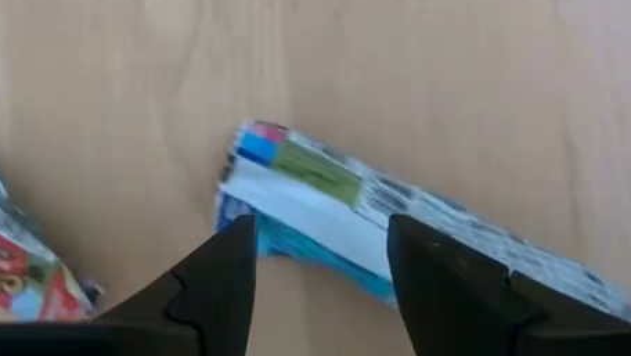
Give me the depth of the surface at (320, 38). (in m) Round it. 0.15 meters
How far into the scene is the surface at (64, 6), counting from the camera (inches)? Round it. 5 inches
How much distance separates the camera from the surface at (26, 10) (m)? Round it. 0.14 meters
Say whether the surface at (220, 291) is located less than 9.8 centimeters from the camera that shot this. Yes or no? yes
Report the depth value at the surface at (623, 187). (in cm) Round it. 16 centimeters
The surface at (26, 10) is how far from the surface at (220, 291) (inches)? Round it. 5 inches
